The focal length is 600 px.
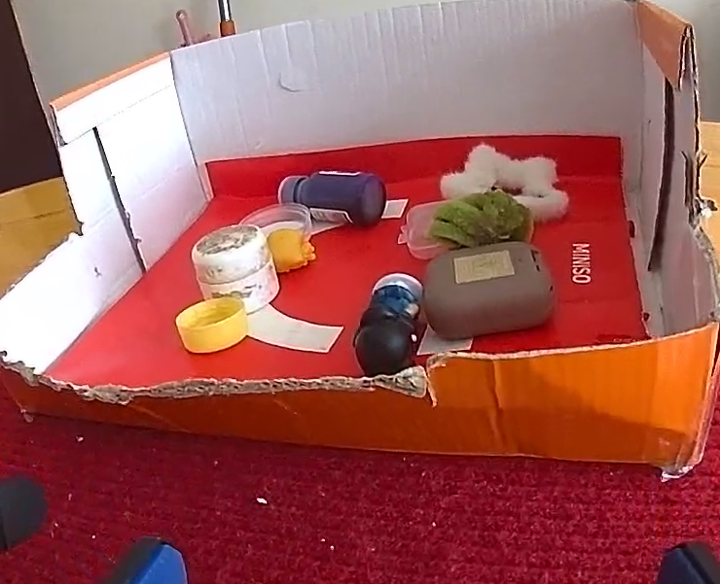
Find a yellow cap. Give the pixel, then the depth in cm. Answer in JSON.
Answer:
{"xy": [213, 326], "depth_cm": 23.8}

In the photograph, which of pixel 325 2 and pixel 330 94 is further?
pixel 325 2

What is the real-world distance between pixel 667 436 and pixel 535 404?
0.04 m

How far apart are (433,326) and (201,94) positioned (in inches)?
9.27

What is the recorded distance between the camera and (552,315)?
0.22m

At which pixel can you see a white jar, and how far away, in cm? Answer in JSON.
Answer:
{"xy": [235, 264], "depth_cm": 25.7}

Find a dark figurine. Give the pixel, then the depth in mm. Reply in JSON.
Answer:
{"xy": [389, 329], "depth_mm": 198}

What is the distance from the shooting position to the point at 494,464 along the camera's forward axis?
6.91 inches

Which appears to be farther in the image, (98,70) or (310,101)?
(98,70)

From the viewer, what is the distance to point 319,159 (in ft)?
1.18

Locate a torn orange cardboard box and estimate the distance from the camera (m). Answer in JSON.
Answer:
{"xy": [520, 410], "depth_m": 0.148}

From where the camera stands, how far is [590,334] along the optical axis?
0.20m

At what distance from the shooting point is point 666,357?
12.9cm

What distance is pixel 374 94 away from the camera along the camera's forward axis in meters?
0.34

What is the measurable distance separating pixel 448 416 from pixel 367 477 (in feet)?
0.13

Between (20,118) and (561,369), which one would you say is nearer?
(561,369)

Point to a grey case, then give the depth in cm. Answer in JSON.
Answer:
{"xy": [488, 291], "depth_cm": 21.1}

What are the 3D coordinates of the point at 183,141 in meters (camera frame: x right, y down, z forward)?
(-0.115, -0.100, 0.371)

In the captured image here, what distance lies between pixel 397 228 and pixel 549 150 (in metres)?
0.10

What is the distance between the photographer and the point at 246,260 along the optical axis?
0.845 ft

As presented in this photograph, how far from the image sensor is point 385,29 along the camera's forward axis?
315 mm

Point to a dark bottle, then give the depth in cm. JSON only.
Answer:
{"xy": [332, 195], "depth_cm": 31.3}

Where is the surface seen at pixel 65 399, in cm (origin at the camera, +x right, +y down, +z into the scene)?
(-11.6, 3.8, 21.2)
